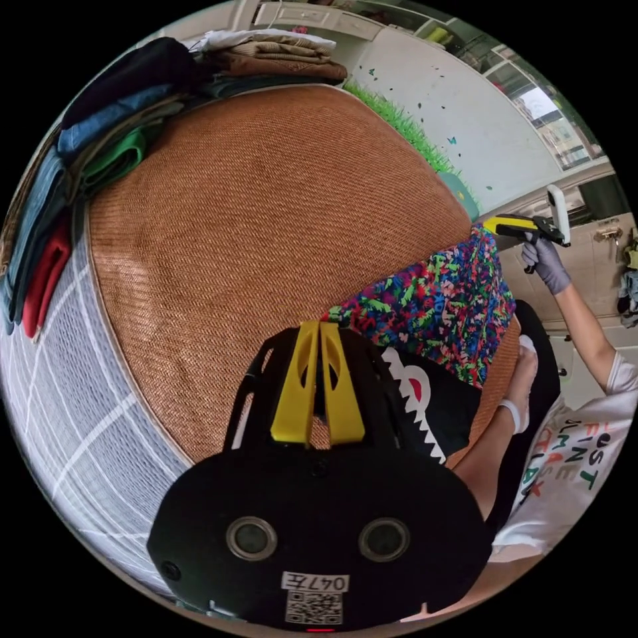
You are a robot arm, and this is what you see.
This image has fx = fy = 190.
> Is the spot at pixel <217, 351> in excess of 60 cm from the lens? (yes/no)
no
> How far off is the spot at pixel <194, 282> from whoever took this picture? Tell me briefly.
The distance between the lens and the spot at pixel <194, 282> is 27.3 cm.
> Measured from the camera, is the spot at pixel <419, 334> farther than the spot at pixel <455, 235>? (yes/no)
no
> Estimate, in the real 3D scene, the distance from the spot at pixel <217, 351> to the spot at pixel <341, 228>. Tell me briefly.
distance from the spot at pixel <217, 351> to the spot at pixel <341, 228> is roughly 32.2 cm
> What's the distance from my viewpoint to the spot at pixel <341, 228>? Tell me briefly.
From the lens, the spot at pixel <341, 228> is about 34.4 cm away.
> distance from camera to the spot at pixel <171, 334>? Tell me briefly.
The depth of the spot at pixel <171, 334> is 25.7 cm.
